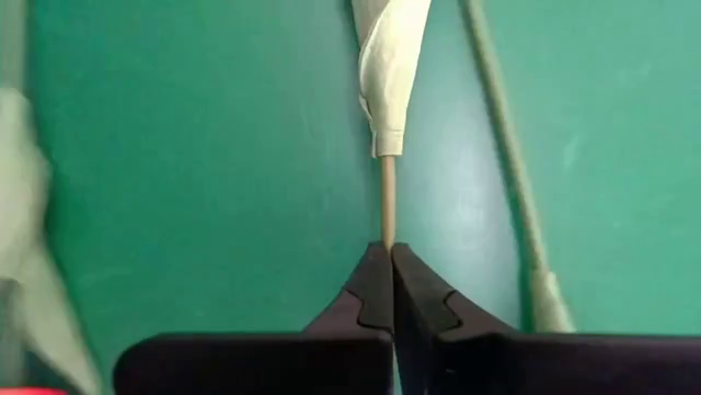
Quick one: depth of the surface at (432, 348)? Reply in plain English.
From the lens, the surface at (432, 348) is about 0.060 m away.
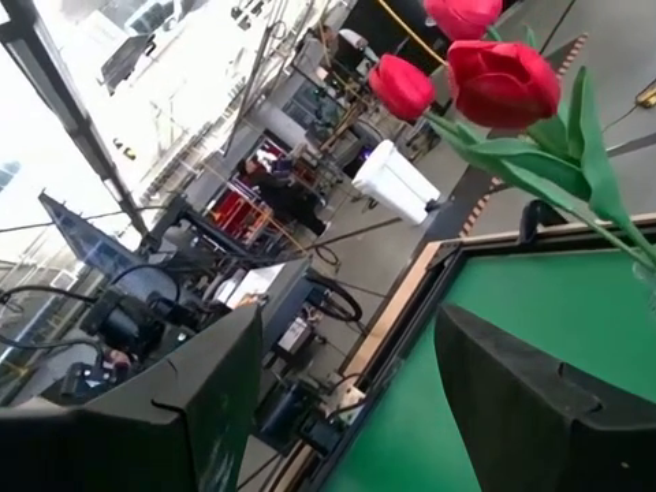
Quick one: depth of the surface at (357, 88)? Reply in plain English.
From the lens, the surface at (357, 88) is about 4.768 m away.
